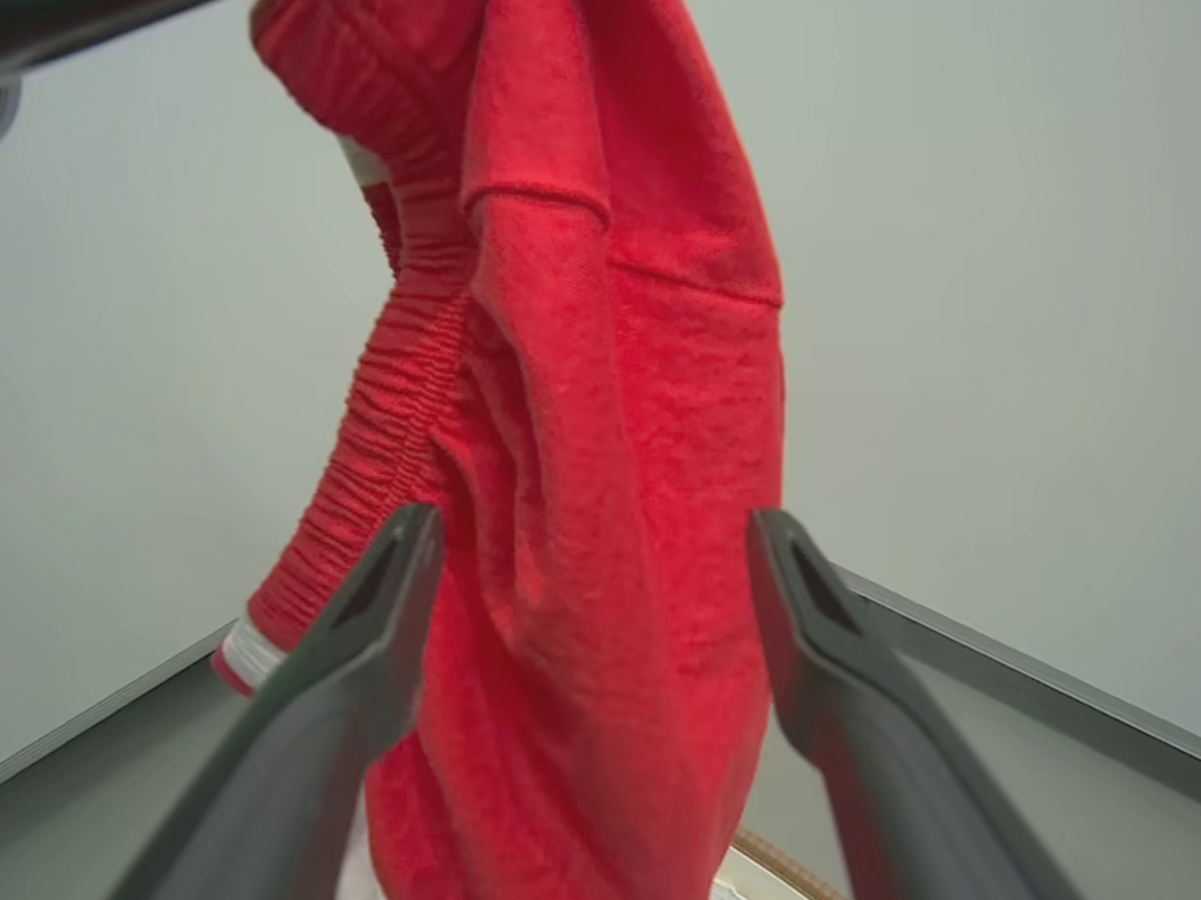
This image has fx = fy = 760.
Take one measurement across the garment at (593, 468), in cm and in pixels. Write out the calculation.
Physical span ≈ 8.4 cm
Opposite edges: (333, 455), (780, 479)
Span in pixels = √((780 − 333)² + (479 − 455)²) = 448 px
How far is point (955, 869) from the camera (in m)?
0.061
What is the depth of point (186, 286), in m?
0.500
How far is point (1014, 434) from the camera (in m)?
0.561
